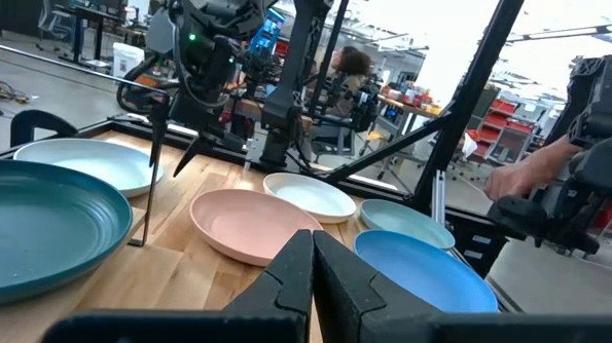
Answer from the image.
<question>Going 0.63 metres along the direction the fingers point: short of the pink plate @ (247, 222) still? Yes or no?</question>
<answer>no</answer>
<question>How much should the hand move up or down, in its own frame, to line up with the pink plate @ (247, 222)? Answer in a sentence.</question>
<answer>It's 0.176 metres down.</answer>
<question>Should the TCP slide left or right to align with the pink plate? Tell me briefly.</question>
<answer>The pink plate? left.</answer>
